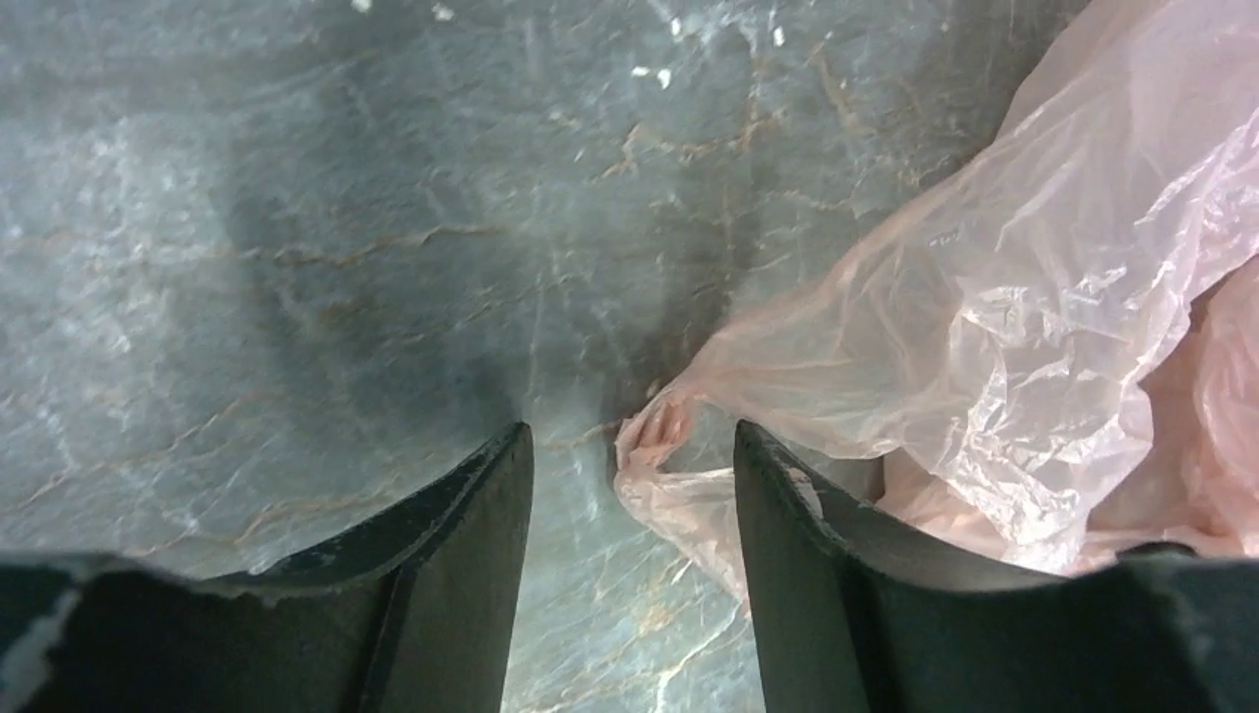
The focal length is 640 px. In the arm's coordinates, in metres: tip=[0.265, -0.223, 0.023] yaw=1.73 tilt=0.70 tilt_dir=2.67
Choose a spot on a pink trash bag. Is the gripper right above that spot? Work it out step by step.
Pink trash bag: at (964, 355)
Spot straight below the gripper: (604, 414)
Gap right in the image ≈ 0.077 m
Gap up in the image ≈ 0.016 m
Image right, in the arm's axes = (cos(yaw), sin(yaw)) = (cos(1.73), sin(1.73)) = (-0.159, 0.987)
Image up, in the arm's axes = (-sin(yaw), cos(yaw)) = (-0.987, -0.159)
Move = gap right × image right + gap up × image up = 0.077 × (-0.159, 0.987) + 0.016 × (-0.987, -0.159) = (-0.028, 0.073) m
Goal = tip + move = (0.265, -0.223) + (-0.028, 0.073) = (0.237, -0.150) m
Length of the move = √((-0.028)² + 0.073²) = 0.078 m
Lined up (within 0.02 m)? 0.078 ≥ 0.02, so no
